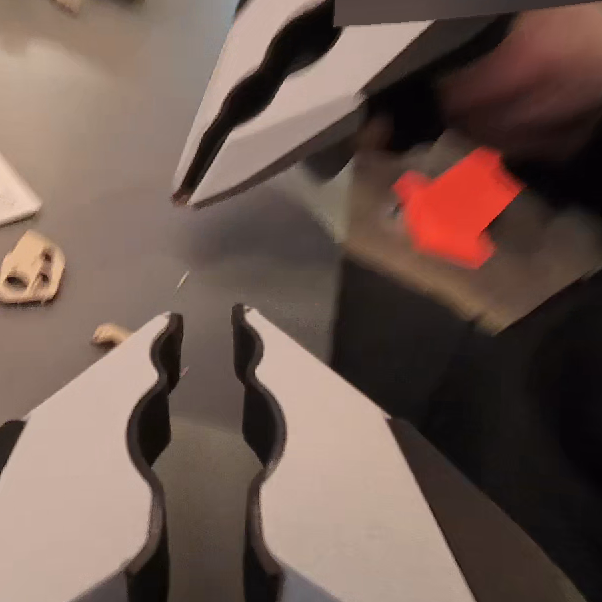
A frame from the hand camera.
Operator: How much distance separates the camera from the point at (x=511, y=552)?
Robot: Roughly 7.3 cm
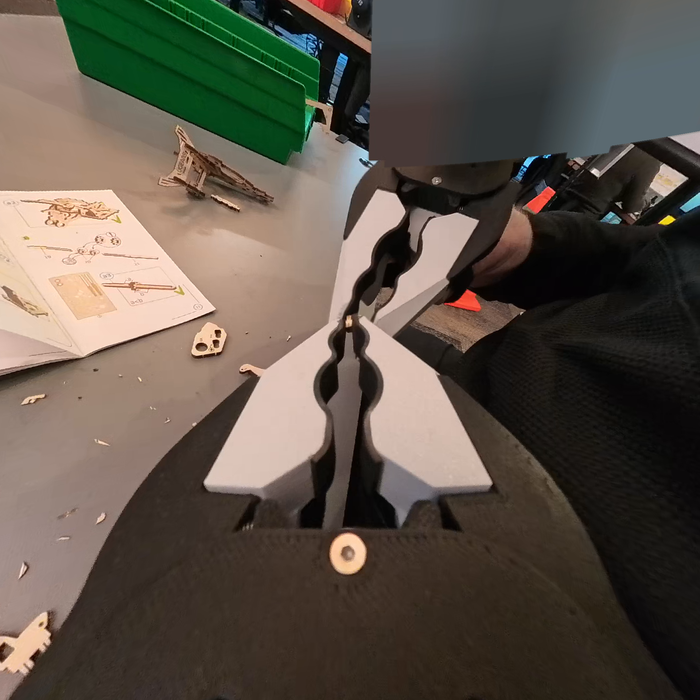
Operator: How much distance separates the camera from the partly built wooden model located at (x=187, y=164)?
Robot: Roughly 29.0 cm
